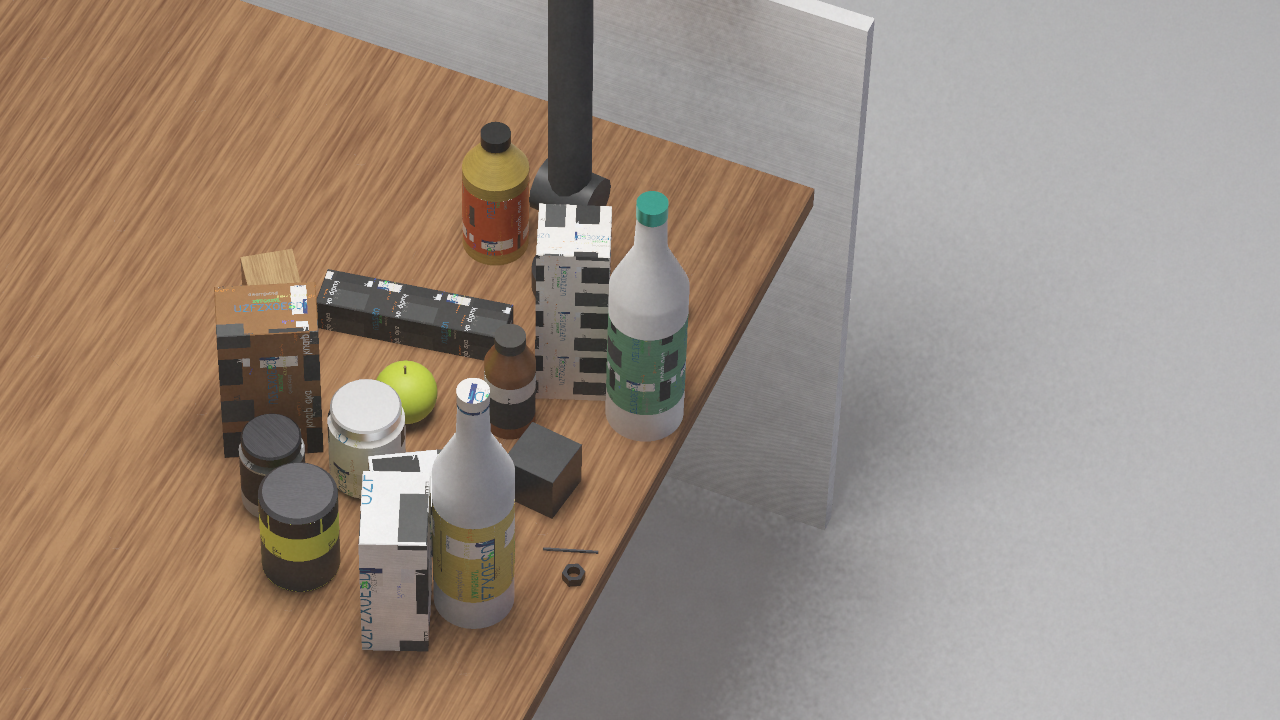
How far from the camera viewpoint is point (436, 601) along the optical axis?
14.631ft

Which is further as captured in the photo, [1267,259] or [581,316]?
[1267,259]

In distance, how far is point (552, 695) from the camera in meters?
5.235

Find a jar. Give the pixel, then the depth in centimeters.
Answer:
[362, 430], 447.5 centimeters

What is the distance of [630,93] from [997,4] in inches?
41.96

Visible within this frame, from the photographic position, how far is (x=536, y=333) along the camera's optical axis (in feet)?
14.972

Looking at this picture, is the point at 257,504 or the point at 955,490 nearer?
the point at 257,504

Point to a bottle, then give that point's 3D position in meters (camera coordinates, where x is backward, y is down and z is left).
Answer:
(510, 382), at (-4.538, 0.021, 0.123)

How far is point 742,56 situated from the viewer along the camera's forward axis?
16.014 ft

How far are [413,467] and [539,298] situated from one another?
203 millimetres

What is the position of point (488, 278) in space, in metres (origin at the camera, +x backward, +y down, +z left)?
(-4.737, -0.081, 0.151)

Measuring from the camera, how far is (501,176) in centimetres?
466.1

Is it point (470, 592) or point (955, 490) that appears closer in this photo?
point (470, 592)

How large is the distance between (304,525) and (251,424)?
0.456 feet

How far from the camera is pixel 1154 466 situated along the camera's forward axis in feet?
17.932

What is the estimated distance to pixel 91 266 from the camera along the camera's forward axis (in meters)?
4.735

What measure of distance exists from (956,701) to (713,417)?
0.418 m

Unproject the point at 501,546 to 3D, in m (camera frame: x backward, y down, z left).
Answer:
(-4.376, 0.171, 0.127)

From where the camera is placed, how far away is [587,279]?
4502 mm
